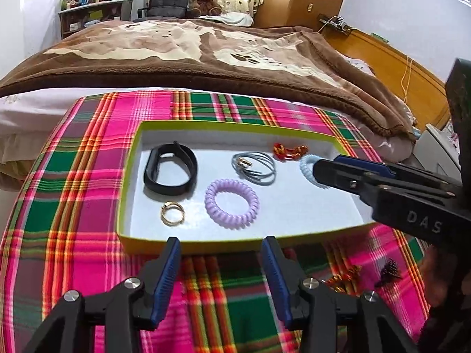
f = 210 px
Q: If the white tray seen at <297, 212> stays put, which way does the purple coil go to reach it, right or left?
A: right
Q: Does the purple coil exceed the width that fits between gripper fingers opened to 2 centimetres? (yes/no)
A: yes
